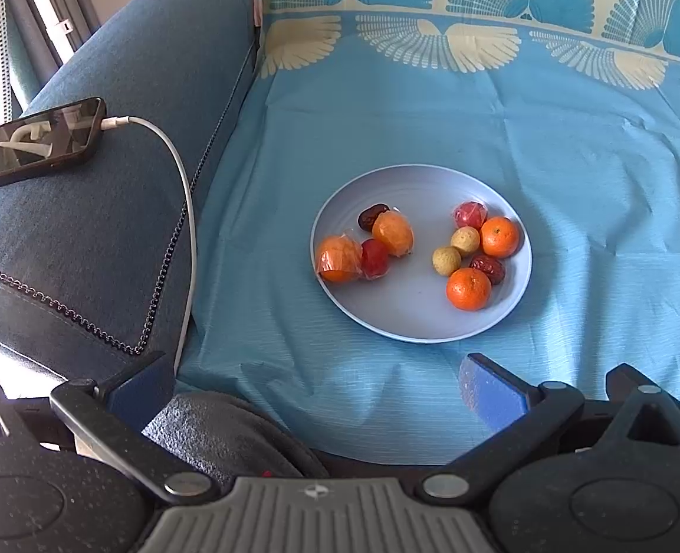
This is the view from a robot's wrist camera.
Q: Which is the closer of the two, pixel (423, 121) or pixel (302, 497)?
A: Pixel (302, 497).
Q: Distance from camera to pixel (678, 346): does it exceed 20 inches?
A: No.
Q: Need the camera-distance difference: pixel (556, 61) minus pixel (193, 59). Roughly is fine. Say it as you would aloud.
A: Six inches.
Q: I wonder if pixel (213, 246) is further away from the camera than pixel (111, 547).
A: Yes.
